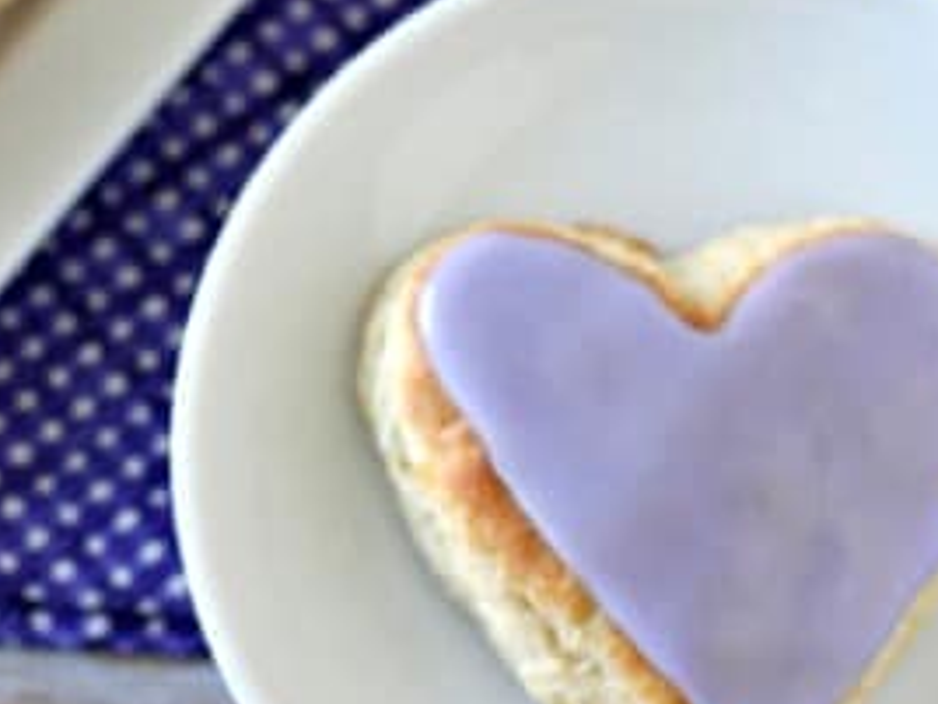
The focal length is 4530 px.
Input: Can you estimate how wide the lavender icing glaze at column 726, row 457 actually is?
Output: I'd estimate 0.063 meters.
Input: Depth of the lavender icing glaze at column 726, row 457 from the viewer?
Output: Estimated at 0.495 meters.
